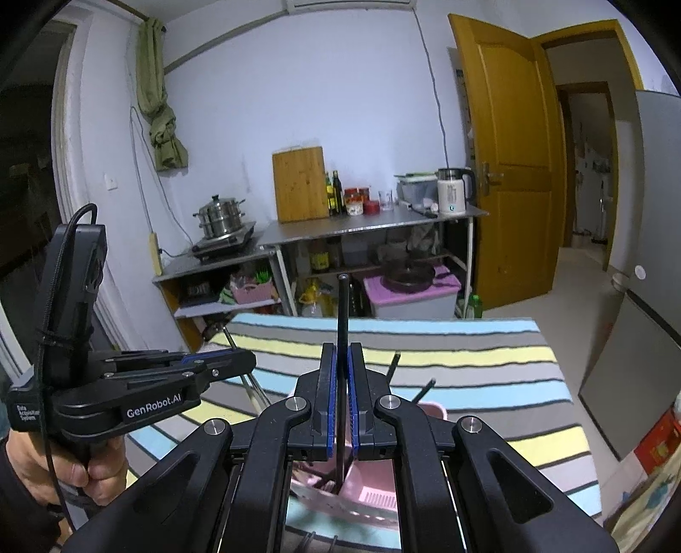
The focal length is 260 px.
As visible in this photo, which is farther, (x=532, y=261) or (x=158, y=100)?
(x=532, y=261)

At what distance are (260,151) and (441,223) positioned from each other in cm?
122.6

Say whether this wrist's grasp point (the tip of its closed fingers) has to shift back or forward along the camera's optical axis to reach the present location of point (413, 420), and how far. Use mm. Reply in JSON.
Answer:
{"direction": "back", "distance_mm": 60}

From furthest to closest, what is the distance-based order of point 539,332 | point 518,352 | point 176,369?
point 539,332 → point 518,352 → point 176,369

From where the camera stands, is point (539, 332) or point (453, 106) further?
point (453, 106)

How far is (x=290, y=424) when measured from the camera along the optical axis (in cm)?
6.9

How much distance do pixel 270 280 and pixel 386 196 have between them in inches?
33.21

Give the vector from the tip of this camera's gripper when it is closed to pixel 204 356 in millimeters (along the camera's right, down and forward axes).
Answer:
(-91, 11, 27)

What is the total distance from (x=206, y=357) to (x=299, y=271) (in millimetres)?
1437

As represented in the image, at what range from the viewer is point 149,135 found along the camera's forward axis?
1103mm

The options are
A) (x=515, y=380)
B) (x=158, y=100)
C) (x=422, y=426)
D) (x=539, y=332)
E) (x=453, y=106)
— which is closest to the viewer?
(x=422, y=426)

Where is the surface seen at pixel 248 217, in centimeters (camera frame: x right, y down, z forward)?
(-57.4, -43.7, 156.9)

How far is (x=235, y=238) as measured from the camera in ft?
4.00

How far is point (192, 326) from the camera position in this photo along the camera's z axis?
146.5 centimetres

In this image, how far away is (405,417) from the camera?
0.07 metres

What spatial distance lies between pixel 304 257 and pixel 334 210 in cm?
33.8

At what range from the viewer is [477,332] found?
1.557ft

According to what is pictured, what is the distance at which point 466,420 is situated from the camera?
66 millimetres

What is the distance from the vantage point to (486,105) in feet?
3.33

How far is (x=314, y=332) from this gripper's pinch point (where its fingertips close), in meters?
0.44

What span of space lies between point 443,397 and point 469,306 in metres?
1.24

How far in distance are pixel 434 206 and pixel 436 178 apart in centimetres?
16.8

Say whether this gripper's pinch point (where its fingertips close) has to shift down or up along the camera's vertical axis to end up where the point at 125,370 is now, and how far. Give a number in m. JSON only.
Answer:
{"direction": "down", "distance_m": 0.020}

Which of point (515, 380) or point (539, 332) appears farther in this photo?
point (539, 332)

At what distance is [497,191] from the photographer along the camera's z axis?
4.034 feet

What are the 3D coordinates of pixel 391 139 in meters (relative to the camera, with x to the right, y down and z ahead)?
(0.328, -0.900, 1.407)

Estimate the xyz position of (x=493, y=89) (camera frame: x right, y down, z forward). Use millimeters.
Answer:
(867, -1101, 960)
